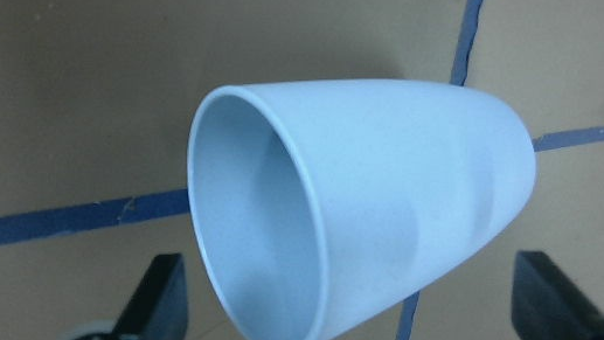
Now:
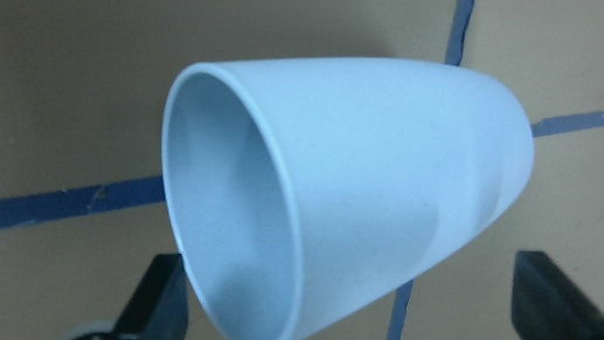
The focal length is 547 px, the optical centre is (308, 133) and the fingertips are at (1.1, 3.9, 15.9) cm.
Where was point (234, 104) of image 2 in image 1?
[260, 124]
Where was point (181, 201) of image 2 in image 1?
[205, 213]
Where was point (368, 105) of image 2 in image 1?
[381, 126]
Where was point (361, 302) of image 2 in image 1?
[379, 308]
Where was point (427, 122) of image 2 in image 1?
[434, 141]
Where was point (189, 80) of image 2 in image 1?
[217, 101]
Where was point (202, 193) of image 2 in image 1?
[224, 205]
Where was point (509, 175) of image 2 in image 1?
[512, 189]
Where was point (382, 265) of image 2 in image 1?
[397, 274]
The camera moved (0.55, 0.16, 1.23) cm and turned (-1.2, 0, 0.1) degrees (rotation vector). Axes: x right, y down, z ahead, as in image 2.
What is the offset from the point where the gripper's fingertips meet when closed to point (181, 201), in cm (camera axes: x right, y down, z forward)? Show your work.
Match in image 1: (205, 213)
Lens distortion: small
Corrected for the turn = (205, 213) rotated by (1.2, 0, -0.1) degrees = (205, 202)
Disparity in x = 205 - 181 = 24 px
Pixels from centre = 205 - 308 = -103 px
Depth = (focal length * move right - pixels from centre * move ahead) / disparity = (547 * 0.55 - (-103) * 1.23) / 24 = (300.85 - (-126.69)) / 24 = 427.54 / 24 = 17.8 cm
Right of the camera = (x - centre x) * depth / focal length = (181 - 308) * 17.8 / 547 = -4.1 cm
Down from the camera = (y - centre y) * depth / focal length = (201 - 133) * 17.8 / 547 = 2.2 cm
Offset = (right, down, depth) - fingertips = (-4.1, 2.2, 17.8) - (1.1, 3.9, 15.9) = (-5.2, -1.7, 1.9) cm
Between the fingers? no
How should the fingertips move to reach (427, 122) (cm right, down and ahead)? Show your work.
Match in image 1: (434, 141)
Lens distortion: small
Corrected for the turn = (434, 141) rotated by (1.2, 0, -0.1) degrees = (434, 129)
Disparity in x = 434 - 427 = 7 px, too small to triangulate
Depth ~ 15.4 cm
Right of the camera = (x - centre x) * depth / focal length = (427 - 308) * 15.4 / 547 = 3.4 cm
Down from the camera = (y - centre y) * depth / focal length = (122 - 133) * 15.4 / 547 = -0.3 cm
Offset = (right, down, depth) - fingertips = (3.4, -0.3, 15.4) - (1.1, 3.9, 15.9) = (2.3, -4.2, -0.5) cm
Between the fingers? no
